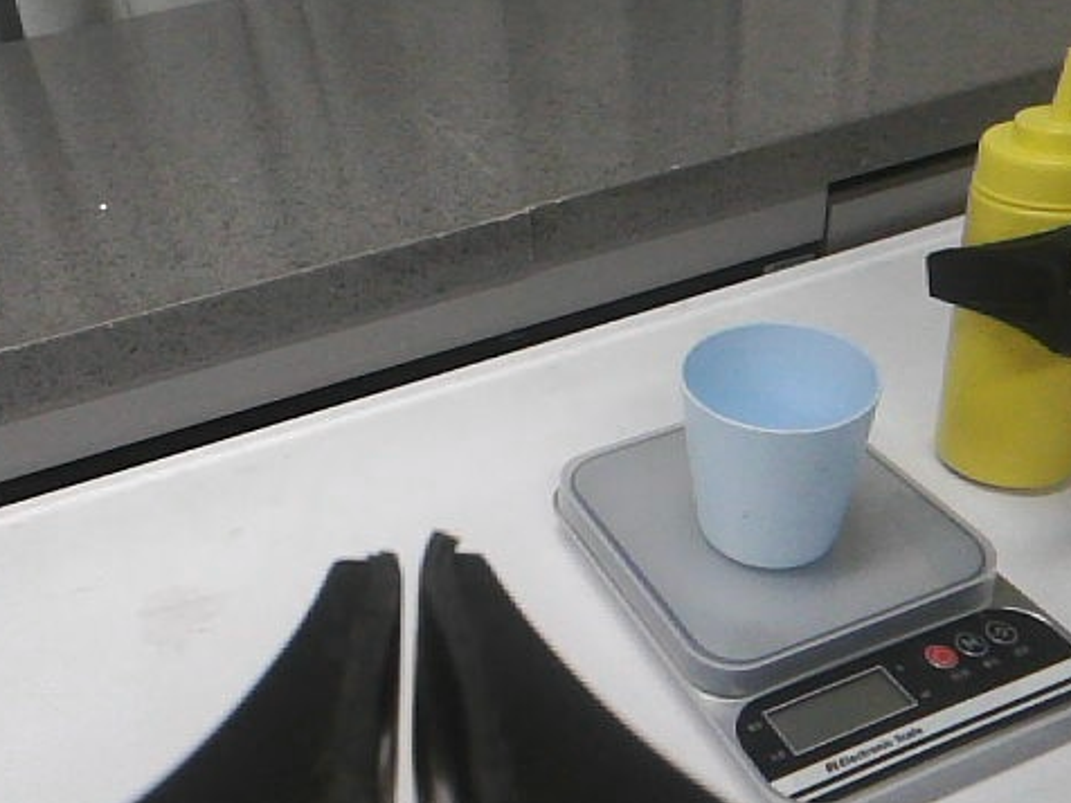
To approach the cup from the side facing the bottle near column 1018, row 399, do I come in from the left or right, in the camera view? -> right
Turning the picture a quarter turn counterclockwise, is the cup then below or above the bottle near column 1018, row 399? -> below
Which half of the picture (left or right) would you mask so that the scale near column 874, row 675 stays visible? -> left
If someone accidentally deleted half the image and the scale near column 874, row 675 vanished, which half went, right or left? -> right
